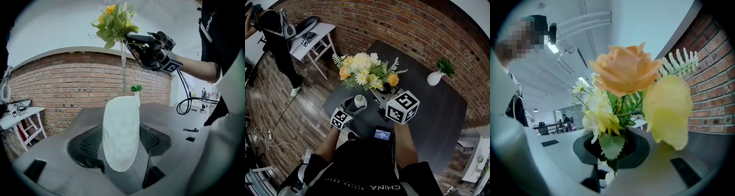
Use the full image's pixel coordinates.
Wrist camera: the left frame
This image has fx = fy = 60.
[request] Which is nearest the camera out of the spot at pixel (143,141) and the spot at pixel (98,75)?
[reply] The spot at pixel (143,141)
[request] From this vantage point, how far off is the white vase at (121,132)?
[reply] About 7.0 centimetres
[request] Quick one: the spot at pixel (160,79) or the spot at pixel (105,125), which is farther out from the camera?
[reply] The spot at pixel (160,79)
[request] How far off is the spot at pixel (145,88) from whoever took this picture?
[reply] About 93.9 centimetres
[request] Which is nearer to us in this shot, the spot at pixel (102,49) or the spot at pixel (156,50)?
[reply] The spot at pixel (156,50)
